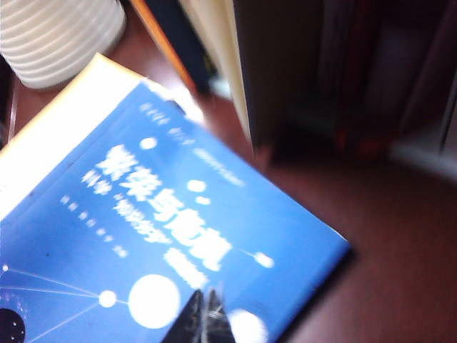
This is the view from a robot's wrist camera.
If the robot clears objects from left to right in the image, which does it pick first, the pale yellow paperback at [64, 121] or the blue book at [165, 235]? the pale yellow paperback
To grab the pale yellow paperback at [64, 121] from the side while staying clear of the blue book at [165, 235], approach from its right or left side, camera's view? left
